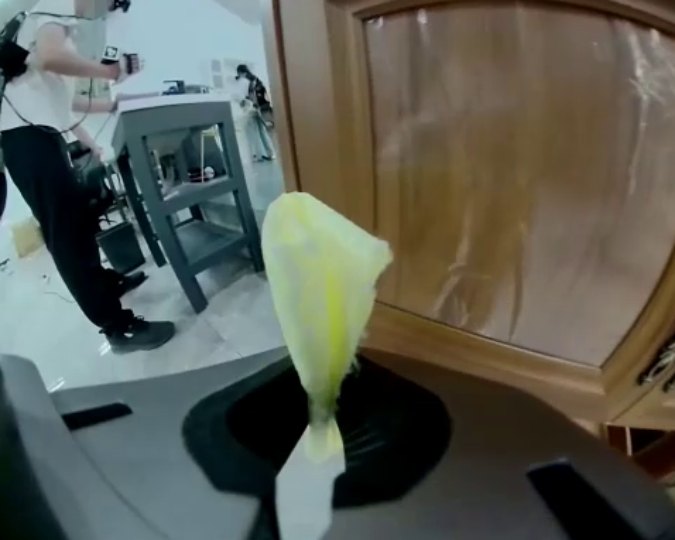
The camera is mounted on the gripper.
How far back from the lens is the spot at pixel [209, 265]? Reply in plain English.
Along the camera's viewing axis, the spot at pixel [209, 265] is 77.5 cm out.
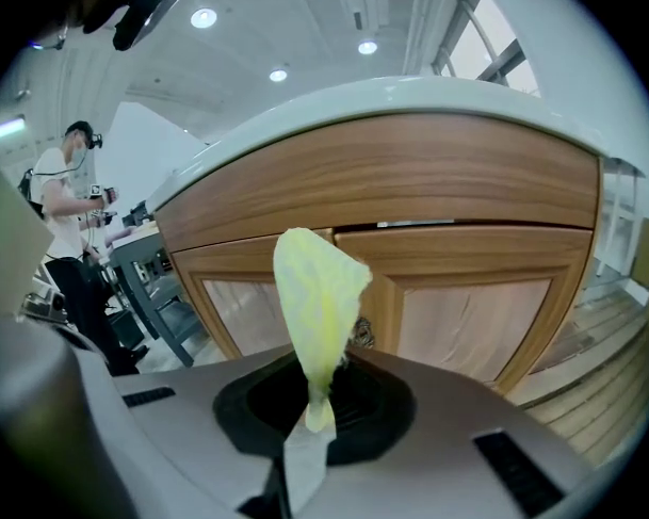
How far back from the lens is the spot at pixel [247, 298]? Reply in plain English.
Along the camera's viewing axis, the spot at pixel [247, 298] is 18.5 cm out.
